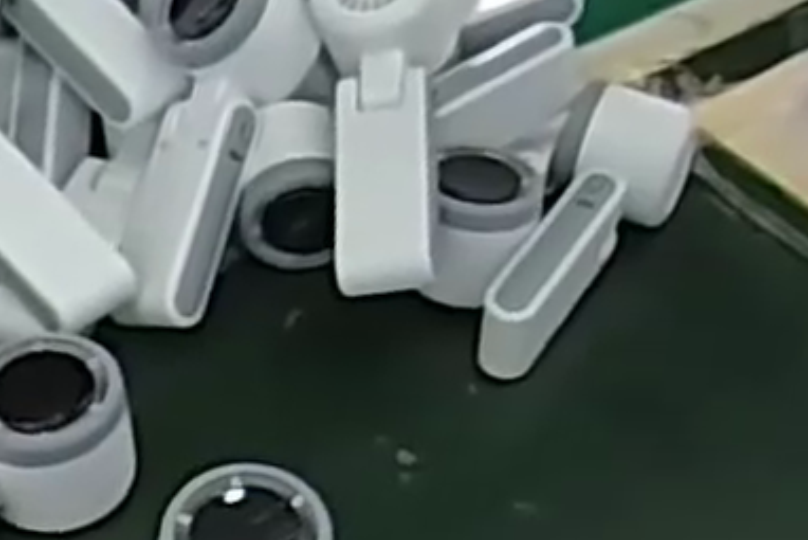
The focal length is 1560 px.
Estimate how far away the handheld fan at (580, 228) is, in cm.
68.8
